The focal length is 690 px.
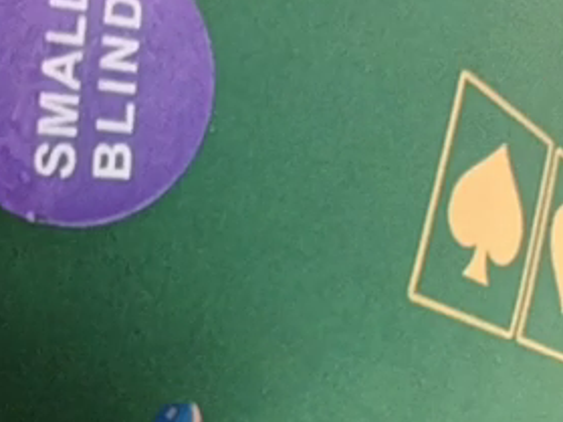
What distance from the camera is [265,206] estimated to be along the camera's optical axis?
12.4cm

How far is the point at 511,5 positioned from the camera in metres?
0.170

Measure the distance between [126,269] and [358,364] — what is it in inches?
2.18

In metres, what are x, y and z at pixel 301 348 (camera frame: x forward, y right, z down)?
(0.129, 0.004, 0.026)

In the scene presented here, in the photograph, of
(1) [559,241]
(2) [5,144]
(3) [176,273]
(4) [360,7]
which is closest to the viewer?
(2) [5,144]

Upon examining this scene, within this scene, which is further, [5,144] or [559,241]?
[559,241]

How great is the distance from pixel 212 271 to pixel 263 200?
0.016 m

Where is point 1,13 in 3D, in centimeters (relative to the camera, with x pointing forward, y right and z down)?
(9.2, -4.1, -2.9)

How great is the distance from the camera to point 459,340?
15.7 cm

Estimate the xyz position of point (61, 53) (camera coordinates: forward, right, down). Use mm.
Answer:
(98, -33, -24)

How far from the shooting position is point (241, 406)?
122 mm

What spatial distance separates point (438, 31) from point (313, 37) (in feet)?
0.123

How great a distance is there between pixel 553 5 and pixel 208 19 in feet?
0.376

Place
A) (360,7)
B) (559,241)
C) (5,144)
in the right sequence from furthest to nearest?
(559,241), (360,7), (5,144)

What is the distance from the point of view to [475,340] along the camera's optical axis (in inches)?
6.35

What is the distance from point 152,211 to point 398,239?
5.7 centimetres

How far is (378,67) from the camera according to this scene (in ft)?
0.463

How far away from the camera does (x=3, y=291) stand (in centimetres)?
9.6

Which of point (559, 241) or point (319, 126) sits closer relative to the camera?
point (319, 126)

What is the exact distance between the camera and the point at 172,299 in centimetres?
11.3

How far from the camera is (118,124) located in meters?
0.104
